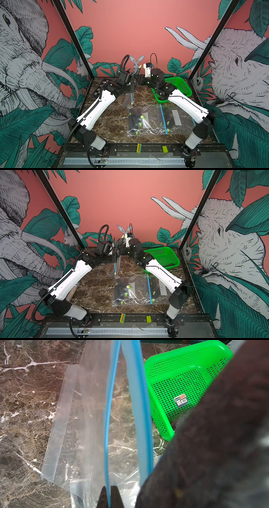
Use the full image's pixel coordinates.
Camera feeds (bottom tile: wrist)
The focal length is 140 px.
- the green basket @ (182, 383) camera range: 540 mm
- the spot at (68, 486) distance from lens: 320 mm
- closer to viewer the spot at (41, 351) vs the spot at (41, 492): The spot at (41, 492)
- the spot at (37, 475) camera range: 297 mm
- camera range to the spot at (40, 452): 308 mm
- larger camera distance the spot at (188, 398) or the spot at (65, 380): The spot at (188, 398)
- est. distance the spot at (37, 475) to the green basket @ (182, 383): 539 mm
